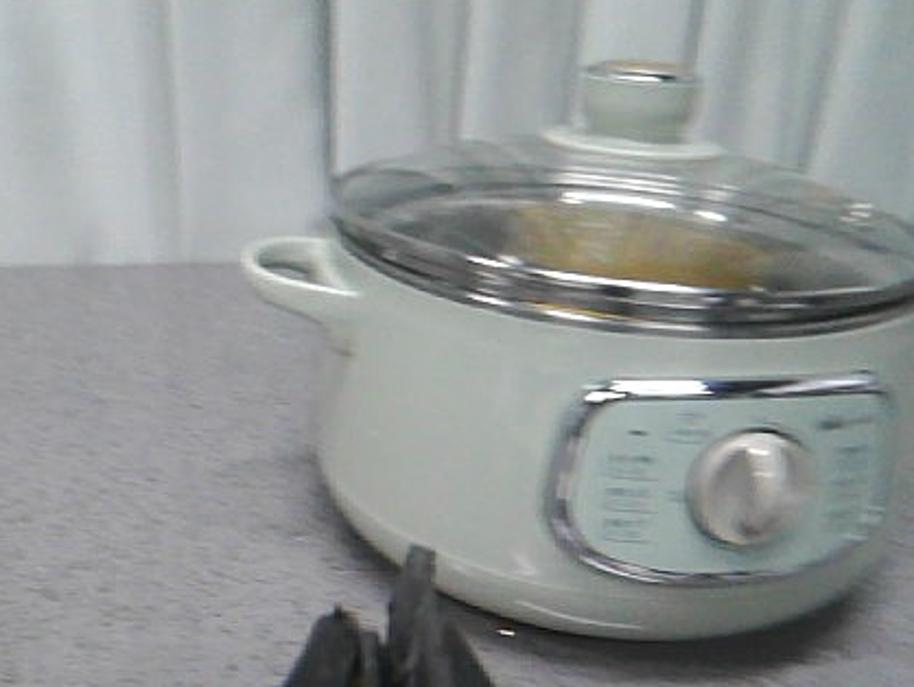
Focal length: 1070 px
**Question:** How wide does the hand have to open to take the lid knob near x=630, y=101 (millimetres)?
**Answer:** 42 millimetres

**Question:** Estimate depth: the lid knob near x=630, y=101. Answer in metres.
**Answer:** 0.405 metres

